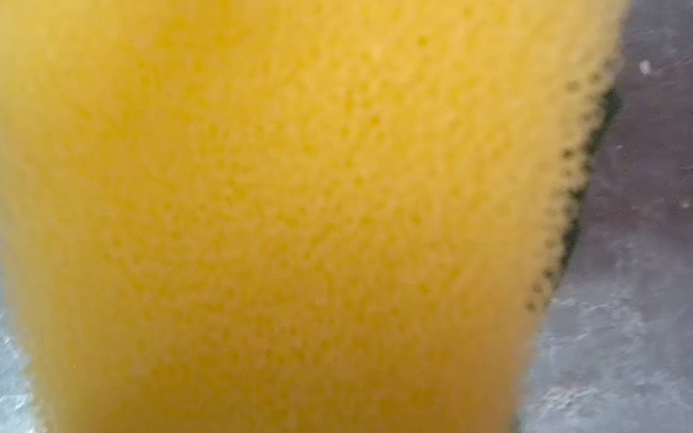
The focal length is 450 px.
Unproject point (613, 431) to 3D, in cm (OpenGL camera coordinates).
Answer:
(12.0, -9.3, -23.9)

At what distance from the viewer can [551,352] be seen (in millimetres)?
233

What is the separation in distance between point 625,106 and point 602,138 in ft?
0.065

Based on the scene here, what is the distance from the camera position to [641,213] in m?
0.246

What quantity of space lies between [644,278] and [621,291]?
13 millimetres

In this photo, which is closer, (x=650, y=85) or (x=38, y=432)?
(x=38, y=432)

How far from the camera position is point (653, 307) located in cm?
24.6

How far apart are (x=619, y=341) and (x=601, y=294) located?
0.072ft

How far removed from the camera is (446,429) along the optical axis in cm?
14.1

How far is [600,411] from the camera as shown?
23.8 cm

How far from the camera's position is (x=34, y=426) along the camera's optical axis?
0.178 m

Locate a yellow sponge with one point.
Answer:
(277, 173)

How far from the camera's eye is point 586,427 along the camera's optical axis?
23.6 centimetres

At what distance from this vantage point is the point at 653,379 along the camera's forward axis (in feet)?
0.802

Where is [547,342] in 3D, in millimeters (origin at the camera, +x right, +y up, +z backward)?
(90, -54, -233)

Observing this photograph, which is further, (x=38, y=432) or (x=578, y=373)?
(x=578, y=373)

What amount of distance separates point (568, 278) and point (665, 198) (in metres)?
0.061
